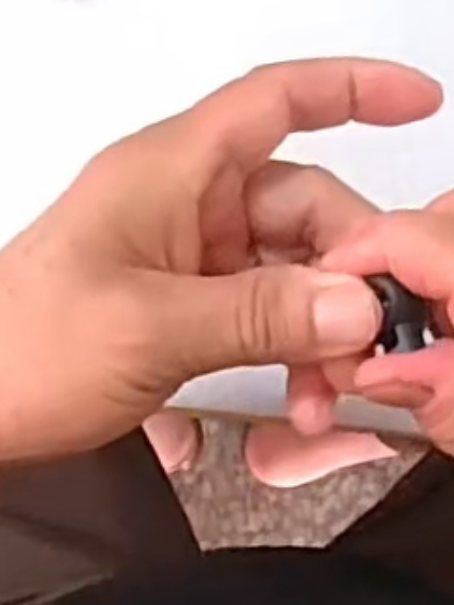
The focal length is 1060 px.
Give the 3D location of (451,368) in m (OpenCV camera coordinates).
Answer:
(0.049, 0.014, 0.237)

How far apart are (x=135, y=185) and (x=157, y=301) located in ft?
0.088

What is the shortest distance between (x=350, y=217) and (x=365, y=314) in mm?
32

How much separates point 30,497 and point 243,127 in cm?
24.9

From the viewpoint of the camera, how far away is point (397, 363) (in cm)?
23.9

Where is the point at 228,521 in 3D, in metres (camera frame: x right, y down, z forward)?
(0.001, 0.175, 0.872)

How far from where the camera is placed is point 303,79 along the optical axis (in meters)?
0.253

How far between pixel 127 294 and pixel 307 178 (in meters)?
0.057

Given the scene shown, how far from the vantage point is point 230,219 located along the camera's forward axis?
0.258 m

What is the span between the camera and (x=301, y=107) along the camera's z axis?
256mm

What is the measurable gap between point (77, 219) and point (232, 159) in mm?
39

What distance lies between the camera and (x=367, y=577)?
49.3 cm

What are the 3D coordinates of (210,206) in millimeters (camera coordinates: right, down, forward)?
(-4, -23, 251)

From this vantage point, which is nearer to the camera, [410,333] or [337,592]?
[410,333]

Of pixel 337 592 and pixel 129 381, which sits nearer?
pixel 129 381

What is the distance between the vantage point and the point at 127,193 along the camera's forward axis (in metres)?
0.238

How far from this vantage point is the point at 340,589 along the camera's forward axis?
1.609ft

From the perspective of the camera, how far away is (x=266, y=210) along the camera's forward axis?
26.2 centimetres

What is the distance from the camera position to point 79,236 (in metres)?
0.238

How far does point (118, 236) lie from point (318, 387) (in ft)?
0.205
